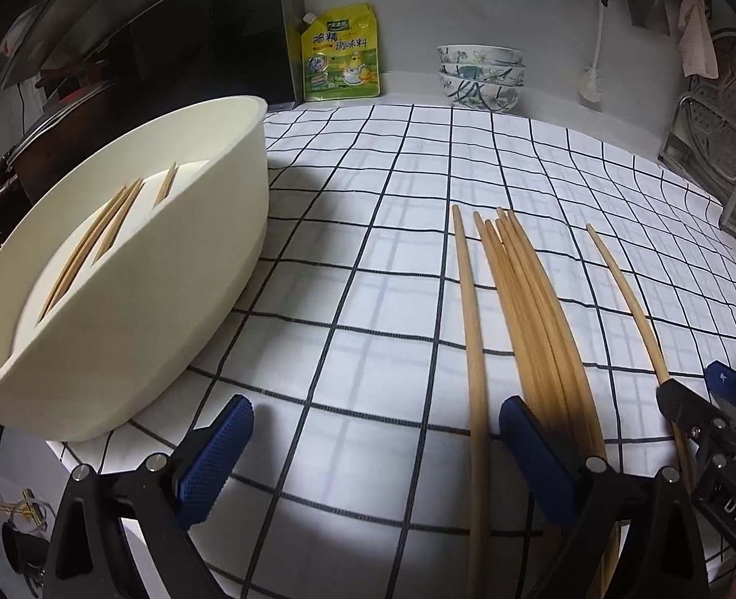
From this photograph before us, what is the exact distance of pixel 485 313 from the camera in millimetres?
144

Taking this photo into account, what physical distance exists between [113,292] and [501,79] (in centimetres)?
41.3

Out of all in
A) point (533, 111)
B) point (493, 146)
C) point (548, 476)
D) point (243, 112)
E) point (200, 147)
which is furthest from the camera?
point (533, 111)

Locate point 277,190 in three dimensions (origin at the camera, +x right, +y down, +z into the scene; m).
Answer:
(-0.072, -0.087, 0.230)

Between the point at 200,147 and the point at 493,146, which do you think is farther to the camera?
the point at 493,146

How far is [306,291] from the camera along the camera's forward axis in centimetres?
15.9

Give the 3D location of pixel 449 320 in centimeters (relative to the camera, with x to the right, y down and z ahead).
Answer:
(3.8, 1.0, 14.2)

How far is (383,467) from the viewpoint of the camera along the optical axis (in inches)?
3.97

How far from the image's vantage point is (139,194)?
219 millimetres

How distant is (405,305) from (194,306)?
0.316 feet

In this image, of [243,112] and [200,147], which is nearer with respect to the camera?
[243,112]

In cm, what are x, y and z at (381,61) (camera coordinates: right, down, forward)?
(1.8, -39.2, 40.0)

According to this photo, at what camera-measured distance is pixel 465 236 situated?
0.596 ft

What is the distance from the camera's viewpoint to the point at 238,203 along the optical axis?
0.12m

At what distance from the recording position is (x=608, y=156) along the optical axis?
0.26 meters

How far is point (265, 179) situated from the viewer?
0.16 meters

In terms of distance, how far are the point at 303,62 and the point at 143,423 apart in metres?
0.53

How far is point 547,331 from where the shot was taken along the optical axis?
0.13 m

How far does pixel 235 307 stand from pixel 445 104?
0.42 m

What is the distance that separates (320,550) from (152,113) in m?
0.74

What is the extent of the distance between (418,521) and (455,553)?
19 mm

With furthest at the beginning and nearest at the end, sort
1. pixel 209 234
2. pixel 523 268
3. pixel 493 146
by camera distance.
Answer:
pixel 493 146 > pixel 523 268 > pixel 209 234
